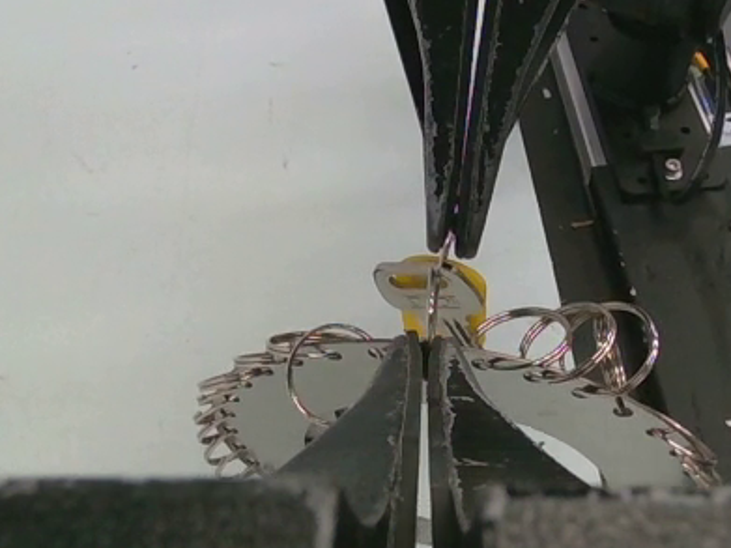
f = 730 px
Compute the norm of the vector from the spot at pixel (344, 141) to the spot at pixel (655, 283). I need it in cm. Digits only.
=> 23.2
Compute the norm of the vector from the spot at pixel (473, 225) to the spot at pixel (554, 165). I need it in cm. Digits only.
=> 35.5
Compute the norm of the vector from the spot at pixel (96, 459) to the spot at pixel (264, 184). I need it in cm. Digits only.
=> 20.2
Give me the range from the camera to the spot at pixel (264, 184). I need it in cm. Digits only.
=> 50.1
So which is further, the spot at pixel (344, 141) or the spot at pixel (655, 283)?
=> spot at pixel (344, 141)
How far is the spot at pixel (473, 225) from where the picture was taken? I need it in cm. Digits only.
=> 15.9
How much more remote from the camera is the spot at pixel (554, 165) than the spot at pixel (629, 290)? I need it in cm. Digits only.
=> 7.3
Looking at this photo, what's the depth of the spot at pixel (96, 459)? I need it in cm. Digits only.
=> 40.4
